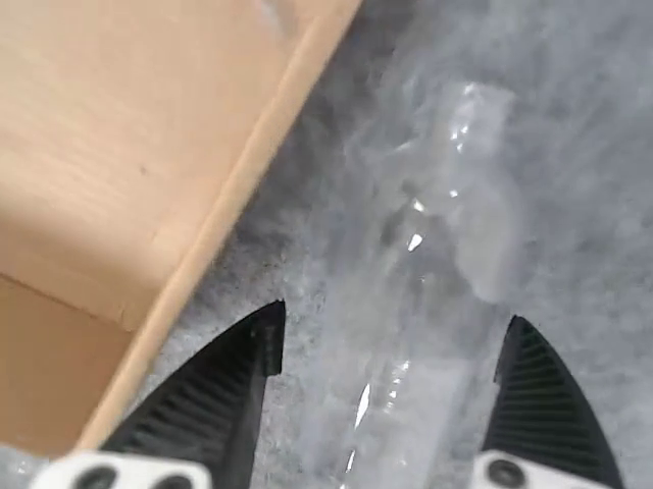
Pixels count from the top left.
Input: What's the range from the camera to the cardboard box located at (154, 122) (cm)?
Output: 12.8 centimetres
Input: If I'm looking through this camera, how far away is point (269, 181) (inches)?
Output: 5.3 inches
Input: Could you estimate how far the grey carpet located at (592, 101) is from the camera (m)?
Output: 0.128 metres
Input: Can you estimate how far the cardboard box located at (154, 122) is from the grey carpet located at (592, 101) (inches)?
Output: 4.8 inches
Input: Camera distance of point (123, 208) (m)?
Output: 0.134 metres
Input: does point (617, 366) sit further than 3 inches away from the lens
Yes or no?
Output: yes
